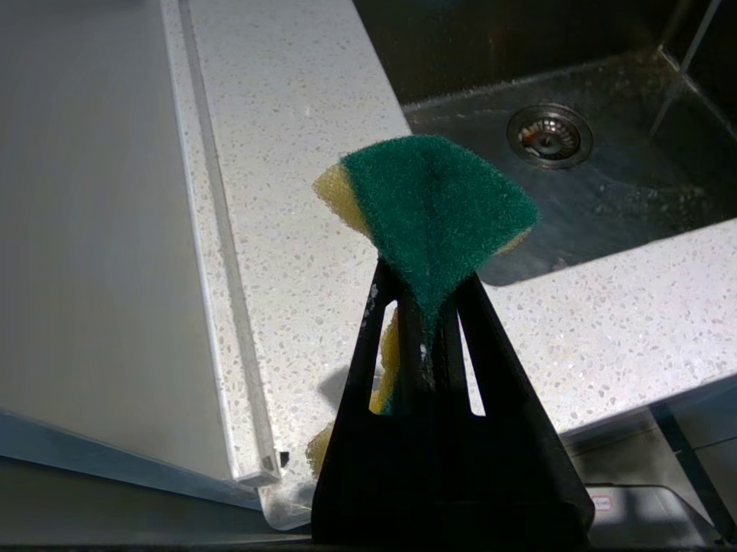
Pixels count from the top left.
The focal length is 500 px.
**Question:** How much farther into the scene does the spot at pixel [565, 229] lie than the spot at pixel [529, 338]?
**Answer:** Approximately 303 millimeters.

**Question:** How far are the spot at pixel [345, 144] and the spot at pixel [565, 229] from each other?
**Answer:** Straight line: 343 millimeters.

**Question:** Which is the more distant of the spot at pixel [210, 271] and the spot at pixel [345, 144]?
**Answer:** Probably the spot at pixel [345, 144].

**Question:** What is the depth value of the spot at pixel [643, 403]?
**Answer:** Close to 286 millimeters.

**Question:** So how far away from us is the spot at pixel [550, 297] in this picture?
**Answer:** That's 322 millimeters.

